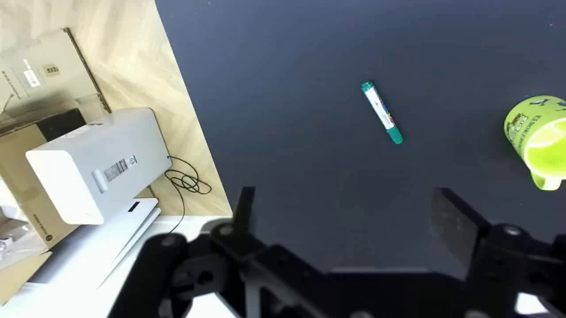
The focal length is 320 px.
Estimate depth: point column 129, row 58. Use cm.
Around 158 centimetres
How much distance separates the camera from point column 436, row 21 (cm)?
Around 46 centimetres
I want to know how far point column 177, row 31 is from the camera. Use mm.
Around 579 millimetres
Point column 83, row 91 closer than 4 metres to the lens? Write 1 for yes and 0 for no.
1
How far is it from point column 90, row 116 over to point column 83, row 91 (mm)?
Around 141 millimetres
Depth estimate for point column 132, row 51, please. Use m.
Around 1.56 metres
